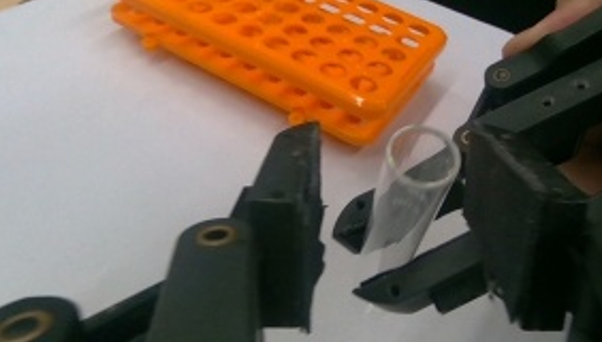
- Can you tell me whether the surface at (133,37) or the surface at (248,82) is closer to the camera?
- The surface at (248,82).
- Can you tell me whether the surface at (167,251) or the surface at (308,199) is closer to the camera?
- The surface at (308,199).
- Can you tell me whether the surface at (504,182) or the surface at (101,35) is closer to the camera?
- The surface at (504,182).
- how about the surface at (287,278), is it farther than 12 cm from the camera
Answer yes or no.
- No
